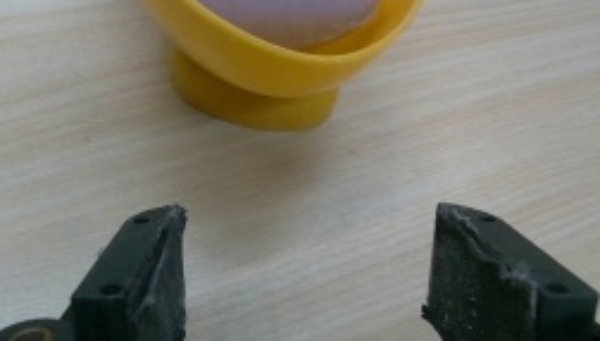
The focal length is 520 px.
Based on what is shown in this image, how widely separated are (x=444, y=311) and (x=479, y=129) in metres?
0.09

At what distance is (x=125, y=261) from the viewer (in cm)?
7.6

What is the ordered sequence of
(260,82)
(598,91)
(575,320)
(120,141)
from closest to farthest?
(575,320) → (260,82) → (120,141) → (598,91)

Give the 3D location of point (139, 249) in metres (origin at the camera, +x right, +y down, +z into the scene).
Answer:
(-0.026, 0.012, 0.080)

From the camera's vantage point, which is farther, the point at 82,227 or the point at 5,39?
the point at 5,39

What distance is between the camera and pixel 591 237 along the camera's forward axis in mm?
164

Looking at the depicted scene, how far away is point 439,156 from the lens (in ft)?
0.54

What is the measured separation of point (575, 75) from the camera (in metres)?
0.20

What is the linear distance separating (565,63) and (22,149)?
18.6cm

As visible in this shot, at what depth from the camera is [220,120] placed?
0.15 meters

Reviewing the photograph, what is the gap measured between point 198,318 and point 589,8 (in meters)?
0.20

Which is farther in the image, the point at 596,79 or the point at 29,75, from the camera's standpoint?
the point at 596,79

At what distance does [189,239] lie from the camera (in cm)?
13.3

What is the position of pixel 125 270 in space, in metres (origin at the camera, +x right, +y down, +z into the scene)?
(-0.026, 0.015, 0.073)

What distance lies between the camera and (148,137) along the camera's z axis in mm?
144

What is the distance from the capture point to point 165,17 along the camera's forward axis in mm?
105

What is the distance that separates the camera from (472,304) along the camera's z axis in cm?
8.8

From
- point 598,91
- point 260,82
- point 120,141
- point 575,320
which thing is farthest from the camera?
point 598,91

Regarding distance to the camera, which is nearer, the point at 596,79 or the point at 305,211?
the point at 305,211

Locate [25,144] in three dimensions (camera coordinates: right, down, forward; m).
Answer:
(-0.074, -0.007, 0.134)

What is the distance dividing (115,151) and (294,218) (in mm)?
52

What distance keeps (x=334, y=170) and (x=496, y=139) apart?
5.8 cm

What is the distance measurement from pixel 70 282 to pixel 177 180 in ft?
0.13
